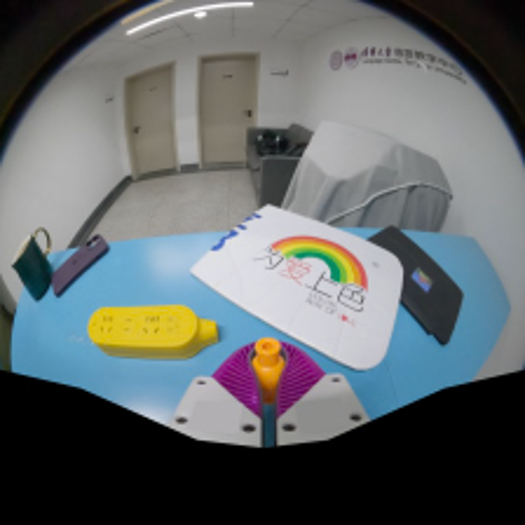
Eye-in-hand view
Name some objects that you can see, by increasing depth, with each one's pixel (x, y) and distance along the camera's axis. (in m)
1. yellow power strip: [167, 331]; 0.189 m
2. white rainbow print bag: [336, 291]; 0.258 m
3. gray fabric cover: [345, 176]; 0.566 m
4. dark gray sofa: [273, 174]; 1.434 m
5. beige door: [228, 101]; 2.417 m

